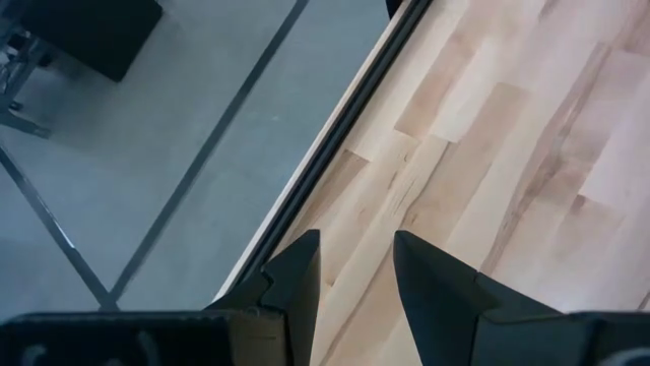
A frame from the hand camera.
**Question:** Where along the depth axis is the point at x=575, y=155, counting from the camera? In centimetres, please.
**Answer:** about 35.5 centimetres

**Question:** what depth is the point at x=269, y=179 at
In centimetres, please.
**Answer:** about 161.7 centimetres

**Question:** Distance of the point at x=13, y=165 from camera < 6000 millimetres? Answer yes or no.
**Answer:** yes

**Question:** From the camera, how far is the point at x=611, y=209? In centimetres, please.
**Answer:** about 32.8 centimetres

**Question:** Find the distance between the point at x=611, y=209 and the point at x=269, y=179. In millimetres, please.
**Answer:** about 1412 millimetres

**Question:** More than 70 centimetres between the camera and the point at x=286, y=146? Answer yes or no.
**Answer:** yes

